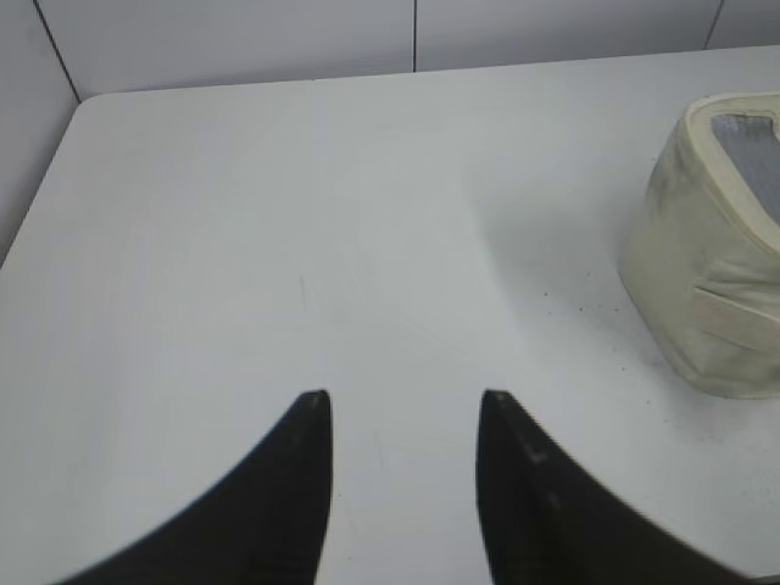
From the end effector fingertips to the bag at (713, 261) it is 11 in.
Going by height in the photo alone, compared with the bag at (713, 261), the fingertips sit lower.
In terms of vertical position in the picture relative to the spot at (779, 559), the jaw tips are further up.
